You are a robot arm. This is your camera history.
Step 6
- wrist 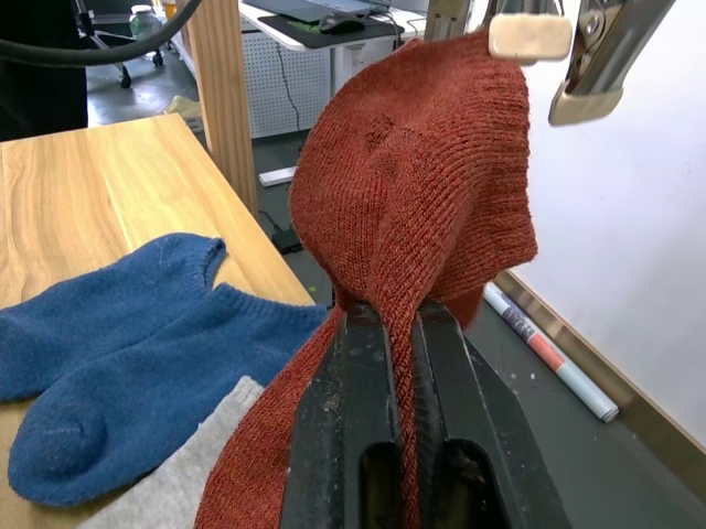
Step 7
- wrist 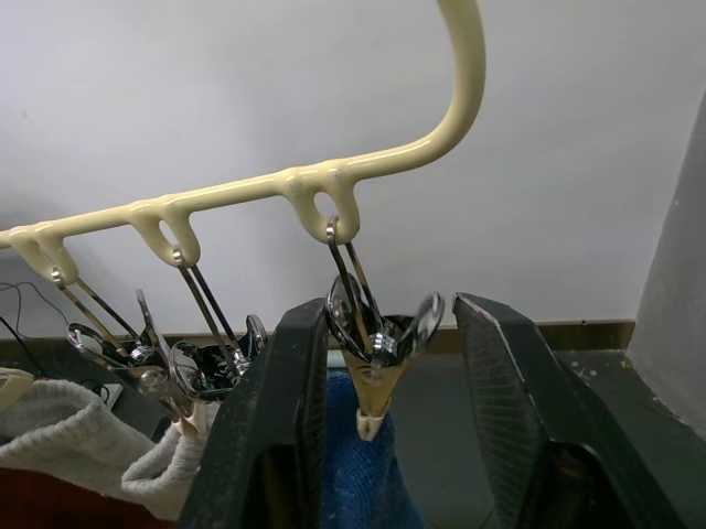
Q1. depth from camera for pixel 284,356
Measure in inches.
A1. 3.0 inches

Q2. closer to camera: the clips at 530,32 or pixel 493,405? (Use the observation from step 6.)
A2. pixel 493,405

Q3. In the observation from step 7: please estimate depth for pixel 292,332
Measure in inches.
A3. 3.2 inches

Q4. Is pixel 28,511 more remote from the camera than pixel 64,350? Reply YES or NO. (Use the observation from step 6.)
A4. NO

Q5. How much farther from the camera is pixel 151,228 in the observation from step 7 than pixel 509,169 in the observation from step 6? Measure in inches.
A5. 1.4 inches

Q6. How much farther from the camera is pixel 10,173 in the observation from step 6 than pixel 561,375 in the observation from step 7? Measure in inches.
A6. 13.6 inches

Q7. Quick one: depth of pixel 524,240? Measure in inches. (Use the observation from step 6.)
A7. 3.9 inches

